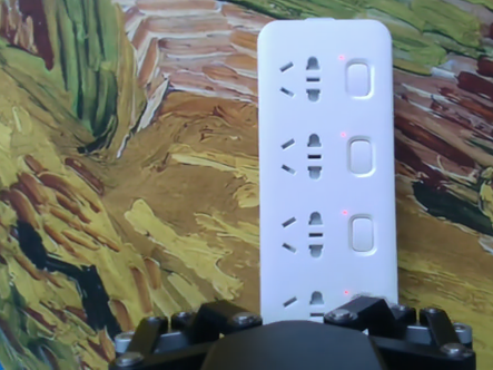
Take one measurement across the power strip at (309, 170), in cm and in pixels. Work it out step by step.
Physical size ≈ 7.2 cm
Edge pixels: (259, 171), (393, 170)
Apparent size = √((393 - 259)² + (171 - 170)²) = 134 px
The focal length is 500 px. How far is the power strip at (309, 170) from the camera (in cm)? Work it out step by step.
Depth = focal length · physical size / apparent size = 500 · 7.2 / 134 = 26.9 cm
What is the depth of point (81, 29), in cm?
29.9
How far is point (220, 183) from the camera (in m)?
0.297
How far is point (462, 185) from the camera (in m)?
0.299
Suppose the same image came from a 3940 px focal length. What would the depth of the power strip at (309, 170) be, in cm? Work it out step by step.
Depth = focal length · physical size / apparent size = 3940 · 7.2 / 134 = 211.7 cm
